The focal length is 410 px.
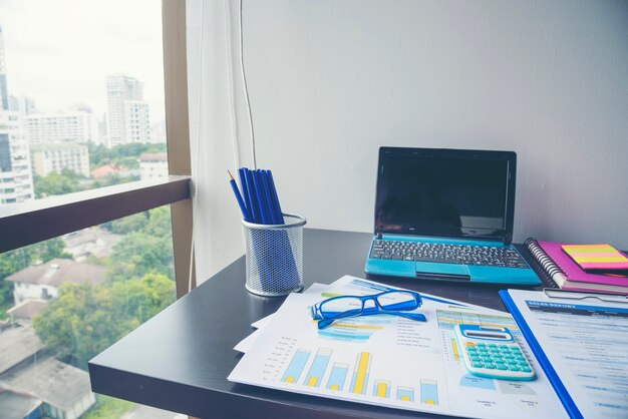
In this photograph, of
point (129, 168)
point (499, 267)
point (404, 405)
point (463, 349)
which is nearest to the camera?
point (404, 405)

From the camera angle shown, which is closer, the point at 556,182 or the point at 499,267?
the point at 499,267

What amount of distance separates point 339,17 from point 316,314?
0.82m

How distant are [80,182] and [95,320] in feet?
1.22

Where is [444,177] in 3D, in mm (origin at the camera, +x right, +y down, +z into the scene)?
(311, -75, 982)

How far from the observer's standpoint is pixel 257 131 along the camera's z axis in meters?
1.21

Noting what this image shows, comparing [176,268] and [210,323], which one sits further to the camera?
[176,268]

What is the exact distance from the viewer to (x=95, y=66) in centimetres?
111

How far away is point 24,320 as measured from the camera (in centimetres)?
92

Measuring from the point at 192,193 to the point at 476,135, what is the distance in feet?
2.77

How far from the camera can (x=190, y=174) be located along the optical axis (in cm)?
130

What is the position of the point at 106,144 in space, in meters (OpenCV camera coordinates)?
(-0.57, -0.18, 1.14)

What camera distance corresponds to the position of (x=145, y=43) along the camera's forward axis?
1.24 metres

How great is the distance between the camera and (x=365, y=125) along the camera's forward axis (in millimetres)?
1125

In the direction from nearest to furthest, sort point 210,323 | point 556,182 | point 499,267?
point 210,323, point 499,267, point 556,182

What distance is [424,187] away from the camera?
0.99m

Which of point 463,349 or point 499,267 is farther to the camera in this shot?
point 499,267

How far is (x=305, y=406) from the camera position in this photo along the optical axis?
1.45 ft

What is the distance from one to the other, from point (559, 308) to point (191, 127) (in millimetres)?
1070

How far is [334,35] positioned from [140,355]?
0.91m

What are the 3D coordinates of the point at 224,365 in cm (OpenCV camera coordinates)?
(-11, 20, 52)

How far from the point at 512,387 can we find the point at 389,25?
905mm

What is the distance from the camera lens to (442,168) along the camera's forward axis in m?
0.98
